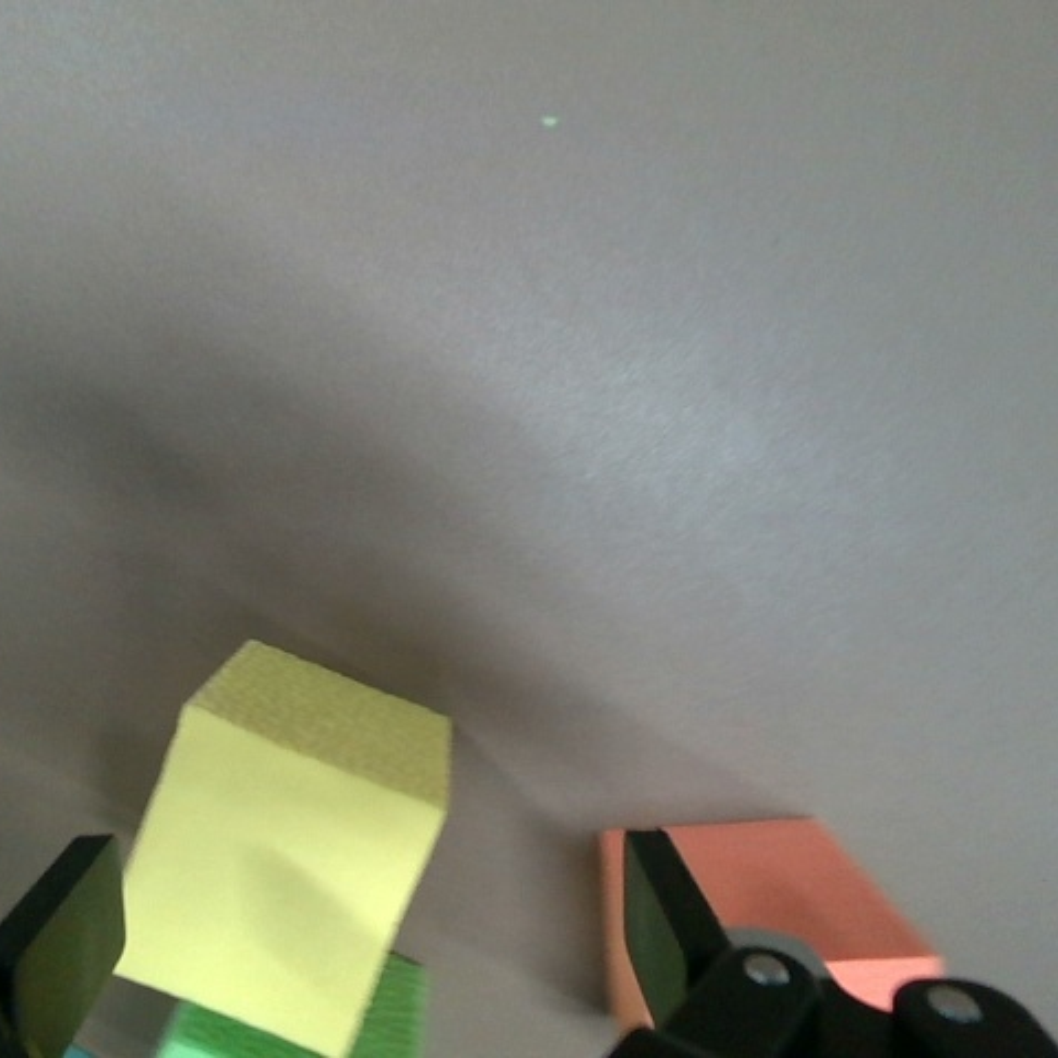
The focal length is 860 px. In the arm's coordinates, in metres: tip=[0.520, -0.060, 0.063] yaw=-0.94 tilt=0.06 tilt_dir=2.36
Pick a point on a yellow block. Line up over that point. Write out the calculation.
Yellow block: pixel (296, 871)
Where the gripper would land: (375, 839)
Offset right in the picture ~ -0.016 m
Offset up in the picture ~ -0.006 m
Picture right, in the arm's axes = (cos(yaw), sin(yaw)) = (cos(-0.94), sin(-0.94)) = (0.590, -0.808)
Picture up, in the arm's axes = (-sin(yaw), cos(yaw)) = (0.808, 0.590)
Move = offset right * picture right + offset up * picture up = -0.016 * (0.590, -0.808) + (-0.006) * (0.808, 0.590) = (-0.014, 0.009) m
Goal = tip + move = (0.520, -0.060) + (-0.014, 0.009) = (0.506, -0.051) m
Distance to move = sqrt((-0.014)**2 + 0.009**2) = 0.017 m
Lined up to begin with (within 0.02 m)? 0.017 < 0.02, so yes
